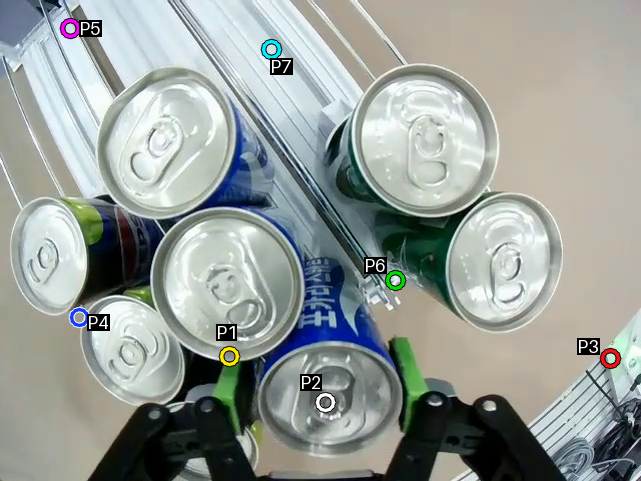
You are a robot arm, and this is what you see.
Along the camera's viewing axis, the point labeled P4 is 25.4 cm out.
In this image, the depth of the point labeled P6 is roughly 26.1 cm.
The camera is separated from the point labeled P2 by 10.9 cm.
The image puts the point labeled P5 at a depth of 21.8 cm.
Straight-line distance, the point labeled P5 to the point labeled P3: 81.6 cm.
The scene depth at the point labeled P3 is 43.3 cm.
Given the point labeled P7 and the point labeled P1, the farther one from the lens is the point labeled P7.
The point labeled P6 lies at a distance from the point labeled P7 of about 19.2 cm.
